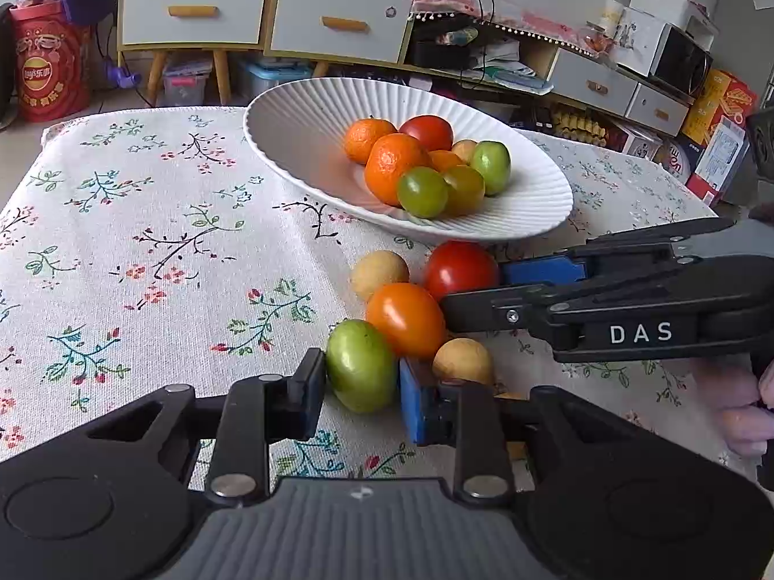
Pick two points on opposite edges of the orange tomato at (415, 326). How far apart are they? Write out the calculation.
Real size ~ 3.6 cm
Endpoints: (378, 285), (437, 350)
Apparent size = sqrt((437 - 378)**2 + (350 - 285)**2) = 88 px
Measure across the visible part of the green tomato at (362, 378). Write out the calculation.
Real size ~ 3.4 cm
Endpoints: (361, 320), (364, 414)
Apparent size = sqrt((364 - 361)**2 + (414 - 320)**2) = 94 px
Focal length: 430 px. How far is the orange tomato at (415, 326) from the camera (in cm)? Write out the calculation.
Distance = focal length * real size / apparent size = 430 * 3.6 / 88 = 17.6 cm
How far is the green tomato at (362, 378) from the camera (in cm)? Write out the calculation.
Distance = focal length * real size / apparent size = 430 * 3.4 / 94 = 15.6 cm
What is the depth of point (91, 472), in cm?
5.4
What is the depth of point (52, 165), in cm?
23.3
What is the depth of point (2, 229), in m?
0.18
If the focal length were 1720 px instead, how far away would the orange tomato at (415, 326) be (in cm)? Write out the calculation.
Distance = focal length * real size / apparent size = 1720 * 3.6 / 88 = 70.4 cm
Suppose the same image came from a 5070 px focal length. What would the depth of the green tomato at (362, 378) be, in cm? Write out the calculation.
Distance = focal length * real size / apparent size = 5070 * 3.4 / 94 = 183.4 cm
